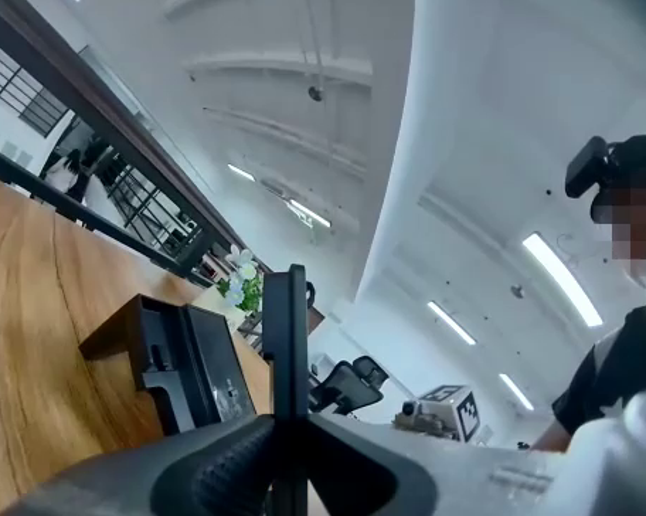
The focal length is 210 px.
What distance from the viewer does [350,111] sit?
103.23 inches

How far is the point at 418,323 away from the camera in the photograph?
4.688 m

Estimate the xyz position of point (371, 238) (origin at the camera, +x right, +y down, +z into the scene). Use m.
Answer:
(0.557, -0.223, 2.511)

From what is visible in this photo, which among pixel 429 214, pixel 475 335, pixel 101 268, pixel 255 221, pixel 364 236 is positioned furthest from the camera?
pixel 255 221

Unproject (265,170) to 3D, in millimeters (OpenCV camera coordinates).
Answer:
(-1242, -2034, 4763)

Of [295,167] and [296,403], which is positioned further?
[295,167]

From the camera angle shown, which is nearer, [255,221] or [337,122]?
[337,122]

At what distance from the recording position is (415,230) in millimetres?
3716

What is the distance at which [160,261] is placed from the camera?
57.7 cm

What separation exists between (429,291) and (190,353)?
508.7 centimetres

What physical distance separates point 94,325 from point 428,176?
3329 millimetres

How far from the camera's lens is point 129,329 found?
0.346 feet

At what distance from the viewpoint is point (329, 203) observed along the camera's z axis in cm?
456.5

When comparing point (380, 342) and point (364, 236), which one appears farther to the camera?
point (380, 342)

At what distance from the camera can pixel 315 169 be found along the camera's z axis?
13.027 ft

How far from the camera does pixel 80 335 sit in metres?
0.115

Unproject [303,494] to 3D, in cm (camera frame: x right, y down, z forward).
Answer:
(-0.3, 12.1, 7.0)

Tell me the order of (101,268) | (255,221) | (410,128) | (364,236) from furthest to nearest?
(255,221)
(364,236)
(410,128)
(101,268)

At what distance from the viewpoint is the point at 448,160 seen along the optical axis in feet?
8.264

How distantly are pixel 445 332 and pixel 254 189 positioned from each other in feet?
18.605

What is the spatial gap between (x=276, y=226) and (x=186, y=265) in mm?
4917

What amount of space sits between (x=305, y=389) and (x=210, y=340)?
11.7 cm

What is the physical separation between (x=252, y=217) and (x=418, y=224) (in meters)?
3.774
